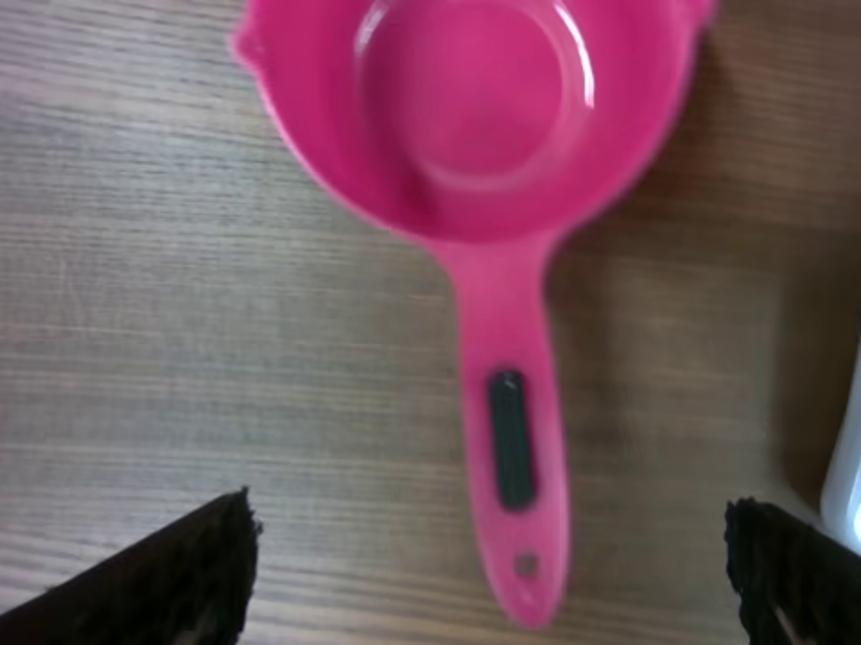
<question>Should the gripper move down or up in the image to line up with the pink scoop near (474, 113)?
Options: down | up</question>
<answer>up</answer>
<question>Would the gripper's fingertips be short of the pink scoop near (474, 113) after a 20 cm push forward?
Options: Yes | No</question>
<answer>No</answer>
